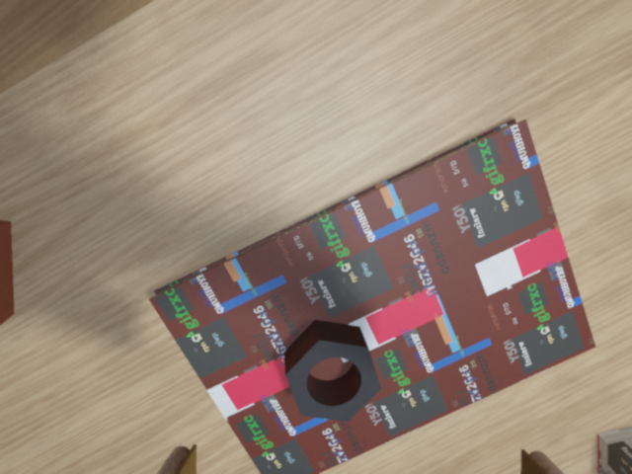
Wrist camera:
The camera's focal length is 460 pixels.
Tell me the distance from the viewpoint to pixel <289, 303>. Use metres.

0.214 metres.

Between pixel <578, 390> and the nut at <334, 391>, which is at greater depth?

Pixel <578, 390>.

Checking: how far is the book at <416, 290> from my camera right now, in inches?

8.6 inches.

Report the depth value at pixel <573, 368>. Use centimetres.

25.2 centimetres.

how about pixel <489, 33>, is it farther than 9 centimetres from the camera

Yes.

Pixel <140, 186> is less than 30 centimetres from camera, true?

Yes.

